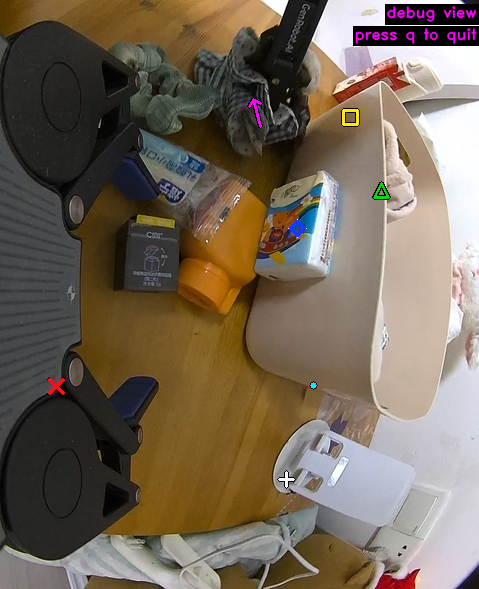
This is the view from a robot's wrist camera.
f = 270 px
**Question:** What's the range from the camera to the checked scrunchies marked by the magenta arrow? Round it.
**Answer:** 16 cm

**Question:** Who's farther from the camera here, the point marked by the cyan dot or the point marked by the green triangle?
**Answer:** the point marked by the cyan dot

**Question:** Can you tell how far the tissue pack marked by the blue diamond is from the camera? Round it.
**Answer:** 15 cm

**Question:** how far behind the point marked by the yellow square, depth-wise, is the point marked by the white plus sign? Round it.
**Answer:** 7 cm

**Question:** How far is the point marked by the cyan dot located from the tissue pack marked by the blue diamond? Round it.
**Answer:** 10 cm

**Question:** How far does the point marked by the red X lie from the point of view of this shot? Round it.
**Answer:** 5 cm

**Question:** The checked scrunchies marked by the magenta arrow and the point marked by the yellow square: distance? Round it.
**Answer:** 9 cm

